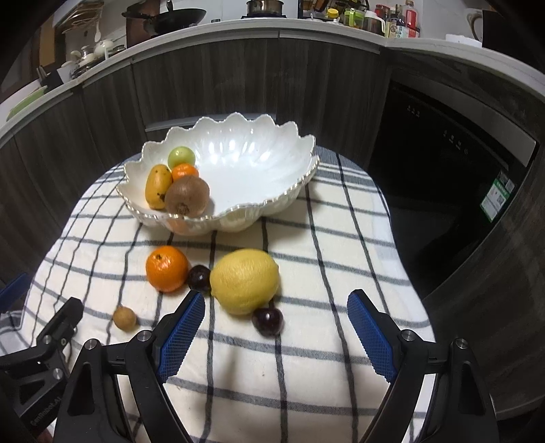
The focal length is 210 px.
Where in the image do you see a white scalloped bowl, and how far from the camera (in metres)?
(266,170), 0.330 metres

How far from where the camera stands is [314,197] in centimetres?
30.0

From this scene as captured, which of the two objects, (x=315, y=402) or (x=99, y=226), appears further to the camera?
(x=99, y=226)

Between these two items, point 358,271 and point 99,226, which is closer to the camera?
point 358,271

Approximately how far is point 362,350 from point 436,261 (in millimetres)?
418

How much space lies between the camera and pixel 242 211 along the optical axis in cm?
18.2

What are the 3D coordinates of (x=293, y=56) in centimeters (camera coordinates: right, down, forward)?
(6.2, -60.8, 52.2)

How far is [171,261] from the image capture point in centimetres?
18.4

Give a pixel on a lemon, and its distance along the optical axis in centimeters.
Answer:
(244,281), 15.8 centimeters

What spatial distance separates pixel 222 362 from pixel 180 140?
359mm

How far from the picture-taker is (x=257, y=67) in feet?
1.844

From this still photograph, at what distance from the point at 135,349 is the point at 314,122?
84.1cm

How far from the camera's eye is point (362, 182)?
0.333 m

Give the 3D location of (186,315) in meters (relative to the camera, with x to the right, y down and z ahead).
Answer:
(-0.041, 0.037, 0.086)

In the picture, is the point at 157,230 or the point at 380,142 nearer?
the point at 157,230

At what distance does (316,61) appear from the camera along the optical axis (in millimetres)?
530

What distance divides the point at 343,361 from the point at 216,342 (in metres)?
0.116

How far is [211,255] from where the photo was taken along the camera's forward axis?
0.231 metres

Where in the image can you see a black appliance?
[443, 153]

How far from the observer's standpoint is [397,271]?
218mm
